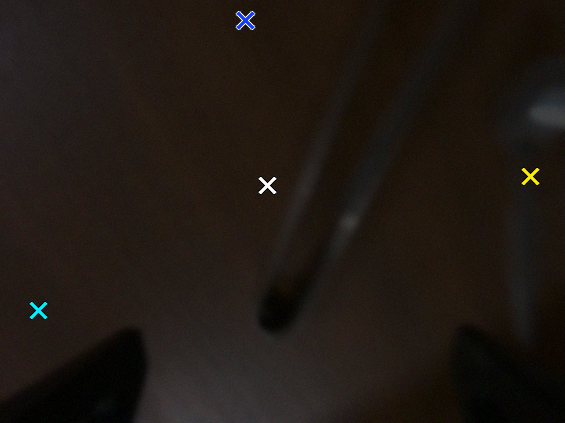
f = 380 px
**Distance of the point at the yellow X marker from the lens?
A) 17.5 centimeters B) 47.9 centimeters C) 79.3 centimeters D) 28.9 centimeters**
A) 17.5 centimeters

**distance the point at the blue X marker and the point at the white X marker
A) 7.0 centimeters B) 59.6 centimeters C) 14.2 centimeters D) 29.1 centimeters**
A) 7.0 centimeters

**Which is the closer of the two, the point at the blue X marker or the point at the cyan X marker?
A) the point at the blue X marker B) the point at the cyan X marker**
A) the point at the blue X marker

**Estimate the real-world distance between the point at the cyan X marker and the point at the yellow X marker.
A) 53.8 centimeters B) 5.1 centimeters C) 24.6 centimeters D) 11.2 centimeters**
C) 24.6 centimeters

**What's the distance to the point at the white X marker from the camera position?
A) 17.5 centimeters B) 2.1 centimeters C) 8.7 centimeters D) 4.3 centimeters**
A) 17.5 centimeters

